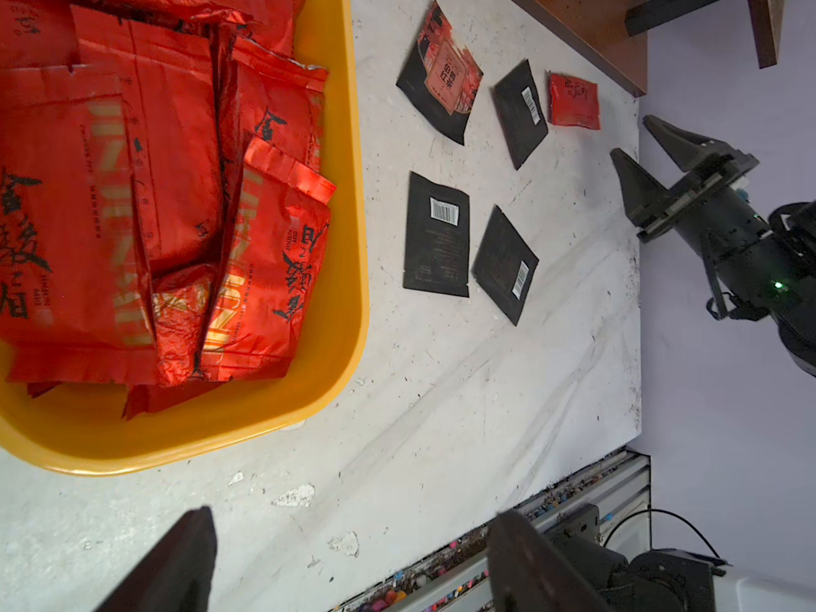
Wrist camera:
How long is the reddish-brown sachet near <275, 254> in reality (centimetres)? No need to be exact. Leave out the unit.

11

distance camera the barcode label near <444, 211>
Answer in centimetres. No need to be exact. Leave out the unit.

36

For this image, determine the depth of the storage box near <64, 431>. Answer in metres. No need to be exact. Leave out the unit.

0.15

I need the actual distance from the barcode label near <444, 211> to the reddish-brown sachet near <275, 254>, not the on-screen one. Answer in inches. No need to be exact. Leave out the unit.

8

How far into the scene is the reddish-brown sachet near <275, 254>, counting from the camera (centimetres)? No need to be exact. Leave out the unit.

21

